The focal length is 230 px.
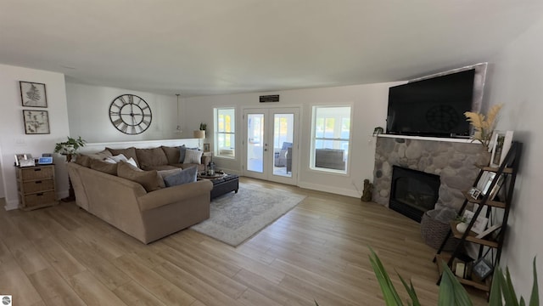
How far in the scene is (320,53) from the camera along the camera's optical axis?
268 cm

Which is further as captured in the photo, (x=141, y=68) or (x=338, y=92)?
(x=338, y=92)

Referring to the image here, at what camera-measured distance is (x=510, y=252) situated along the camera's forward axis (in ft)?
6.75

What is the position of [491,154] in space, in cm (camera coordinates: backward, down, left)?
(-216, 1, -204)

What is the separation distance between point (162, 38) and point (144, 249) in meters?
2.34

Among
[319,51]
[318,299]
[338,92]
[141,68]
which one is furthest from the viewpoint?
[338,92]

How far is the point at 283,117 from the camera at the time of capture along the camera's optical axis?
221 inches

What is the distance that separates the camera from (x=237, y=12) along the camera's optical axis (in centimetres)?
178

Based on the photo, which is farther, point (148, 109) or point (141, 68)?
point (148, 109)

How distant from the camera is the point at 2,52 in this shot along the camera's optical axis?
9.62 ft

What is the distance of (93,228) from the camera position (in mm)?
3199

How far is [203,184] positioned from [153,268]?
3.89ft

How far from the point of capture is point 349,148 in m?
4.87

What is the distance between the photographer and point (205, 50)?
268 centimetres

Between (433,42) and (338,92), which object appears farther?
(338,92)

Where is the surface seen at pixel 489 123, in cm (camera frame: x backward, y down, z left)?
(-216, -27, -202)

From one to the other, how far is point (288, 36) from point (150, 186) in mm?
2300

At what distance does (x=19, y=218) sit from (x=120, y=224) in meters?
1.77

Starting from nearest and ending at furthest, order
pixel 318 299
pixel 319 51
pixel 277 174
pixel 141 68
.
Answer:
pixel 318 299 → pixel 319 51 → pixel 141 68 → pixel 277 174

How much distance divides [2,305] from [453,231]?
13.2 ft

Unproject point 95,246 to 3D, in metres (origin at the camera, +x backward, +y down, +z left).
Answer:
(-2.74, 1.11, 2.08)

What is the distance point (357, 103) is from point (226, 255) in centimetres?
370

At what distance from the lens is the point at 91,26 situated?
2.09 m
